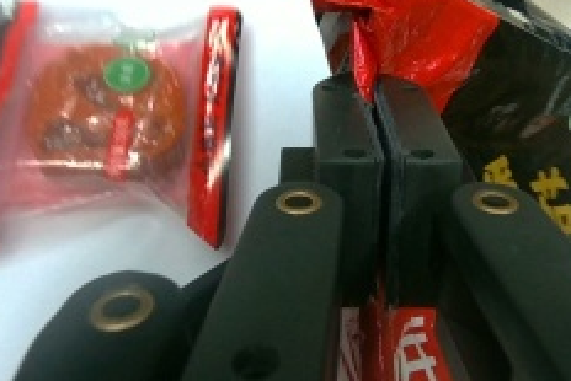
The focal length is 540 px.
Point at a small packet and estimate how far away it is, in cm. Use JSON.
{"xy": [116, 114], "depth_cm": 20.0}
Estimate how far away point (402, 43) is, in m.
0.121
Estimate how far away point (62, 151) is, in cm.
19.4
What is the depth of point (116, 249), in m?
0.203
